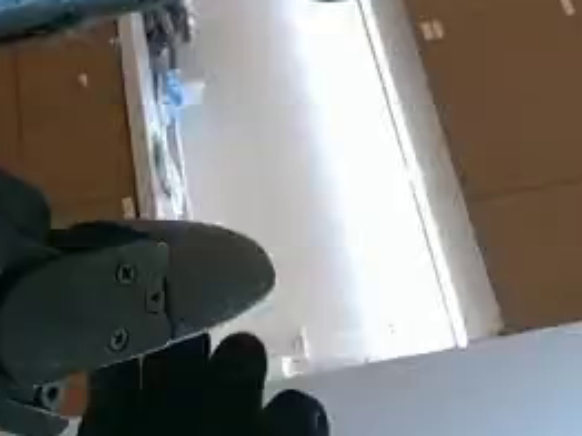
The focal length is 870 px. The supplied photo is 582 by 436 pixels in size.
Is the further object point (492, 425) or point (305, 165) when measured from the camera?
point (305, 165)

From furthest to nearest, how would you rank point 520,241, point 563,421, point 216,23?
1. point 216,23
2. point 520,241
3. point 563,421

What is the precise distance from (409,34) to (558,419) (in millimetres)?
1218

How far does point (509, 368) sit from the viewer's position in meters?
1.020

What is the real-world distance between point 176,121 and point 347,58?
485mm

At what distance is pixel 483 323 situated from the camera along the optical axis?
180.1 centimetres

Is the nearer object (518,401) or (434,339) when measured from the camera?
(518,401)

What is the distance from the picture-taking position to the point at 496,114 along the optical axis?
1.908m

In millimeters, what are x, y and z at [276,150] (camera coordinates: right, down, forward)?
(-39, -175, 2240)

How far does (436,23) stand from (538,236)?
1.849 feet

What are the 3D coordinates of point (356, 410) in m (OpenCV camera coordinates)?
(0.073, 0.218, 1.007)

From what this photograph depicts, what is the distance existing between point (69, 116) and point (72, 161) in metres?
0.115

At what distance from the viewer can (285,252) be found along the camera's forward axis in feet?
6.961

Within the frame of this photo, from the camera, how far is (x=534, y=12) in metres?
2.009

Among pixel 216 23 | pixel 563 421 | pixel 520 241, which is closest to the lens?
pixel 563 421

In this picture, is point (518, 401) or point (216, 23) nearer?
point (518, 401)

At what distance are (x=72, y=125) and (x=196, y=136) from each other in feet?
1.364

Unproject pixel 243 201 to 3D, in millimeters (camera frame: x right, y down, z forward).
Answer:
(-122, -43, 2187)

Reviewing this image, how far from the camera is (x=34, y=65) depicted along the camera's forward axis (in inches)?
78.66

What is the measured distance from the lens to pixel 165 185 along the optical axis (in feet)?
6.618

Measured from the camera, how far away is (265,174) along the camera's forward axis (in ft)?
7.261

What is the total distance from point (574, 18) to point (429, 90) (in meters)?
0.374

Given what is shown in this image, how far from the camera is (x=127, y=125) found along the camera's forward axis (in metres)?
1.941
